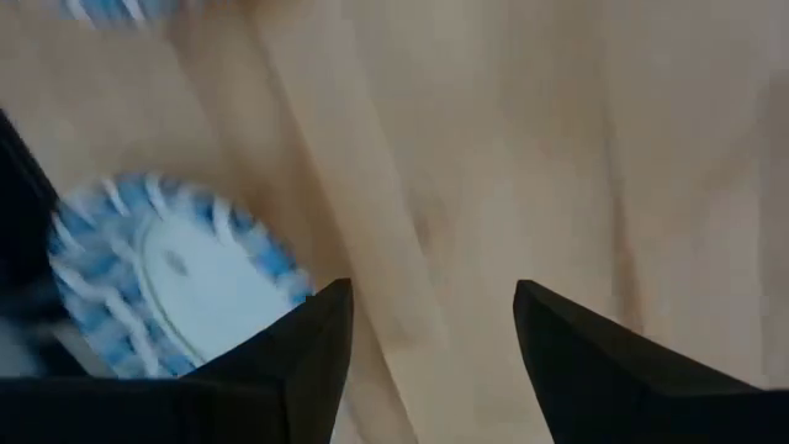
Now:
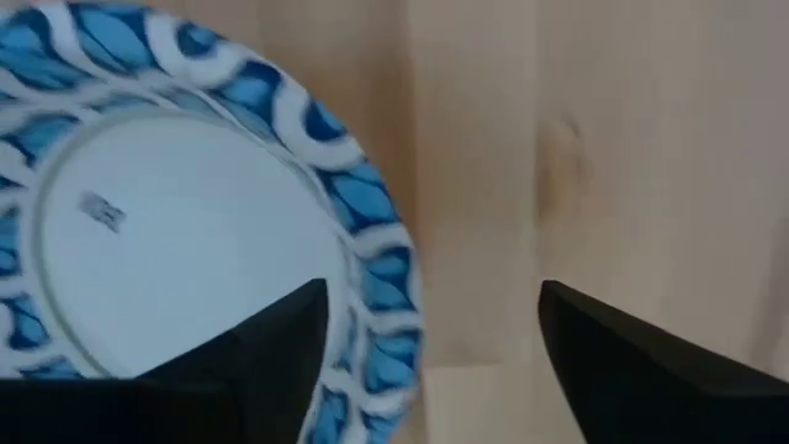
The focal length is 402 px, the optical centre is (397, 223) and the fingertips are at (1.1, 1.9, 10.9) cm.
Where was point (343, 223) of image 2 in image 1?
[265, 276]
